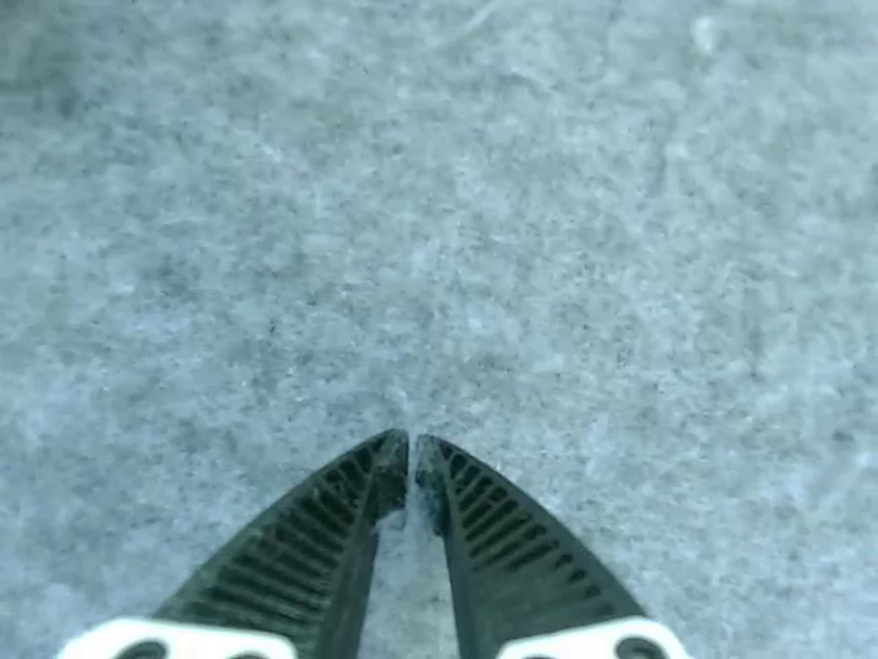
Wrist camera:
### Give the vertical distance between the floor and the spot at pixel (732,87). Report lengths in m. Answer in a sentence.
The spot at pixel (732,87) is 0.000m above the floor.

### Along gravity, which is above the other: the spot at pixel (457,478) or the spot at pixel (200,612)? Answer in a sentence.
Of the spot at pixel (457,478) and the spot at pixel (200,612), the spot at pixel (200,612) is higher.

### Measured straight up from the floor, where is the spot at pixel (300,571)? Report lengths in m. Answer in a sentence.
The spot at pixel (300,571) is 0.045m above the floor.

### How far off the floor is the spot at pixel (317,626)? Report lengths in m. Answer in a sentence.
The spot at pixel (317,626) is 0.054m above the floor.

